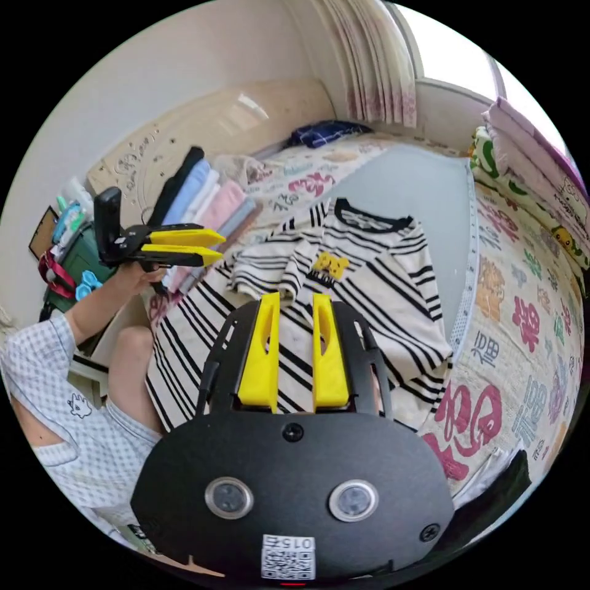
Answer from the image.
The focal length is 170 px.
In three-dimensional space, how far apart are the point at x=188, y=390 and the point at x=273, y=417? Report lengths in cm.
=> 48.3 centimeters
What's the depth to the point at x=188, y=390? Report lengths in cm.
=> 38.1 centimeters
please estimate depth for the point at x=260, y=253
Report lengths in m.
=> 0.562 meters
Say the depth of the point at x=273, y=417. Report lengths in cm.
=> 4.9 centimeters
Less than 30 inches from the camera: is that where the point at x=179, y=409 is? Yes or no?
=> yes
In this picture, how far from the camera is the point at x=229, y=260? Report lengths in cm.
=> 59.9 centimeters
